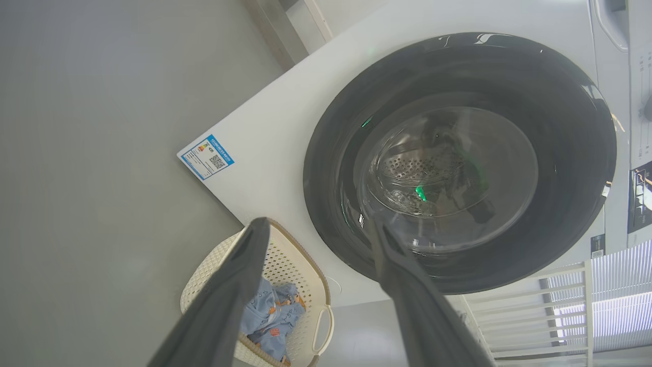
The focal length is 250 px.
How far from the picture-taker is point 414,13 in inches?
12.52

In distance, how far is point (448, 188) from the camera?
49.3cm

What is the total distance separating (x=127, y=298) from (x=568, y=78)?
69.5 cm

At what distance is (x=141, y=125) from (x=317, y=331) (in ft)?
1.890

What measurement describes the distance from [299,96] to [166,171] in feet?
1.083

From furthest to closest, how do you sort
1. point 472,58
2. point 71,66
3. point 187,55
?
point 187,55, point 71,66, point 472,58

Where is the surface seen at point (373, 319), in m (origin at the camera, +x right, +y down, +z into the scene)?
(0.201, 0.529, 1.083)

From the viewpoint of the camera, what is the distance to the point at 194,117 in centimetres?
62.8

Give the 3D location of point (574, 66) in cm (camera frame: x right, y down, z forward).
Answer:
(30.7, -16.3, 29.6)

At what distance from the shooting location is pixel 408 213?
54.8 cm

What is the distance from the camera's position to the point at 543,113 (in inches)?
13.13

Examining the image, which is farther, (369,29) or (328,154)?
(328,154)

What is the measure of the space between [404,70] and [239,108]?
0.277 metres

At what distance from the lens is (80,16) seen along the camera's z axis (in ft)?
1.525

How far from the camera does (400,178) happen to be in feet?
1.665

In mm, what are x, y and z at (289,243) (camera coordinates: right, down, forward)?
(-86, 107, 575)

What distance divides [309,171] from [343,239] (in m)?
0.164

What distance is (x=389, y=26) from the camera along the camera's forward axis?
331mm

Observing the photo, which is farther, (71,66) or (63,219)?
(71,66)

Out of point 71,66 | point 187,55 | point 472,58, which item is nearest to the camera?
point 472,58

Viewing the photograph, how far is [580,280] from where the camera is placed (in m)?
1.477

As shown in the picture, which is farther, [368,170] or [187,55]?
[187,55]

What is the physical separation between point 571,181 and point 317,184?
39.9cm
